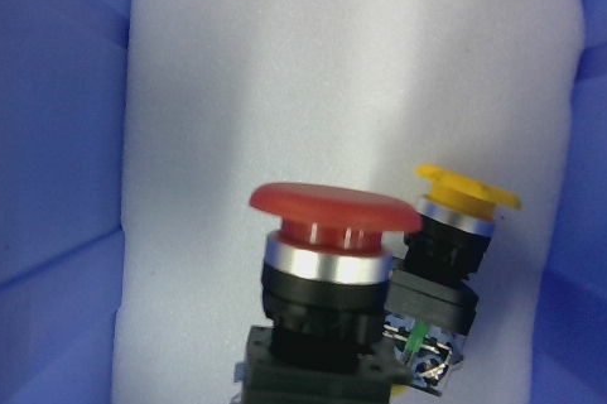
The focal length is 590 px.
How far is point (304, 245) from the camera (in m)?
0.131
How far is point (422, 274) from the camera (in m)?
0.210
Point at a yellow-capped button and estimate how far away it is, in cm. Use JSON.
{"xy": [457, 192], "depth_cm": 20.5}
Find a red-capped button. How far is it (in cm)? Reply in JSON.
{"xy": [324, 217], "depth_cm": 12.8}
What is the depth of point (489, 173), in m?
0.226
